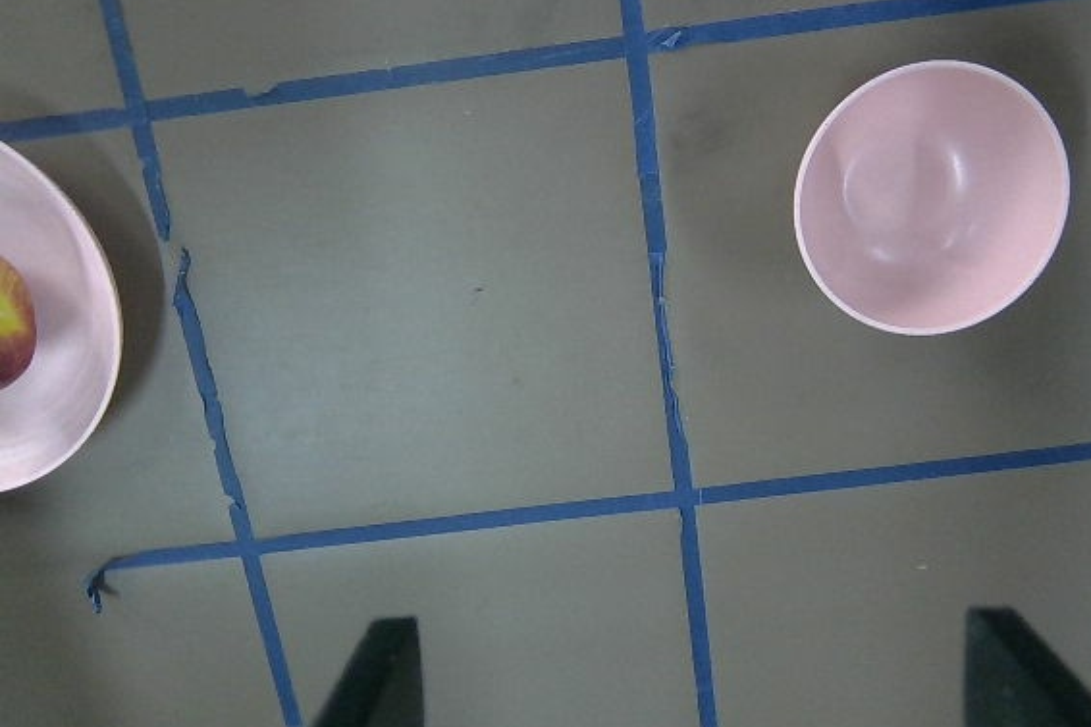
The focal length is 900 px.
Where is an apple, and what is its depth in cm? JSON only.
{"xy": [20, 336], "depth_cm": 43.6}
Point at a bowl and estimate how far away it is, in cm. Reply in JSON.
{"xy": [931, 193], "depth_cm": 43.5}
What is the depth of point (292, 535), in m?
0.49
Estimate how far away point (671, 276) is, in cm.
45.2
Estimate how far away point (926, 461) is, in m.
0.48
